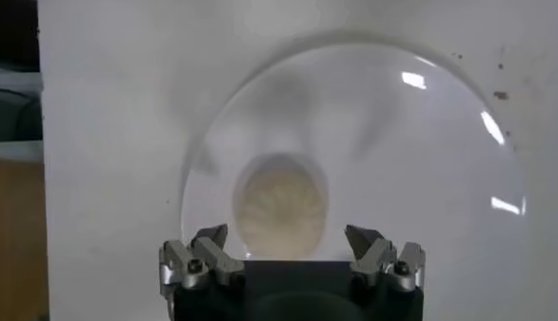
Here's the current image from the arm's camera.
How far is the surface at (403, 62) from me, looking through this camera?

28.8cm

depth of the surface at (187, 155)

28.9cm

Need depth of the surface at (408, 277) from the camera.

14.5cm

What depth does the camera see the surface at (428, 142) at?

30.1cm

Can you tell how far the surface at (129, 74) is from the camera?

28.3cm

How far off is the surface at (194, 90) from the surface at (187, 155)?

6.2cm

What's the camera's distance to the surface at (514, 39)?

31.3cm

